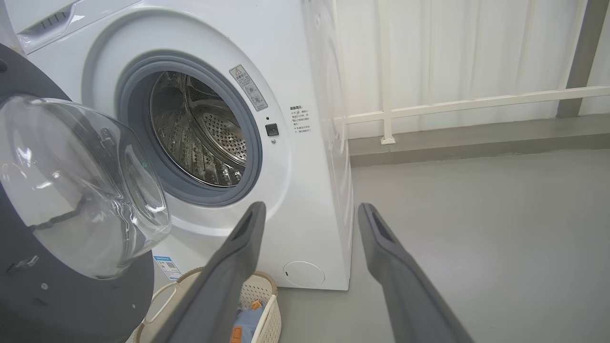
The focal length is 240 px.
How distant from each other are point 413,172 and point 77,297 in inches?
43.52

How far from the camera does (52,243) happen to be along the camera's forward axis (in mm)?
227

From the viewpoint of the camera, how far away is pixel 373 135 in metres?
1.216

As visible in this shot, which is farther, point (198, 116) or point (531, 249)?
point (198, 116)

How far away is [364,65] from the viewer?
1052 millimetres

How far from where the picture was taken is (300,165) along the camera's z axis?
0.422 meters

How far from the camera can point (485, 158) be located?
3.415 feet

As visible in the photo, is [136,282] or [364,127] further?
[364,127]

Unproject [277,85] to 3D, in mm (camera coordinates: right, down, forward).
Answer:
(-40, -135, 363)

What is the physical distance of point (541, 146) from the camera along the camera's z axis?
0.985 metres

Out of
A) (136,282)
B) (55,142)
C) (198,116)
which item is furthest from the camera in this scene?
(198,116)

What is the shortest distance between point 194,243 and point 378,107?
97.2cm

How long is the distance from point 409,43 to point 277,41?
901mm

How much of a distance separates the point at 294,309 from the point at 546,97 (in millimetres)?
1318

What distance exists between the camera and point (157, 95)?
0.548 metres

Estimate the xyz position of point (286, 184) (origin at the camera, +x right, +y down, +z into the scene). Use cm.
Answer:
(-3.4, 2.4, 46.2)

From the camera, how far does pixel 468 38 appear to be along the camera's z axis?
3.072ft

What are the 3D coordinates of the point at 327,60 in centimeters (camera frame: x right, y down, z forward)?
(4.7, -21.6, 44.7)

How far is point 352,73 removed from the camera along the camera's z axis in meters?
1.080

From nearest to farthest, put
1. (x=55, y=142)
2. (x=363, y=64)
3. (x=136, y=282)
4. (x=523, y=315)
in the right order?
(x=55, y=142)
(x=136, y=282)
(x=523, y=315)
(x=363, y=64)

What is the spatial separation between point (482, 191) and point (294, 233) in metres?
0.754

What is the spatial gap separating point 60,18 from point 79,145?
30.9 cm
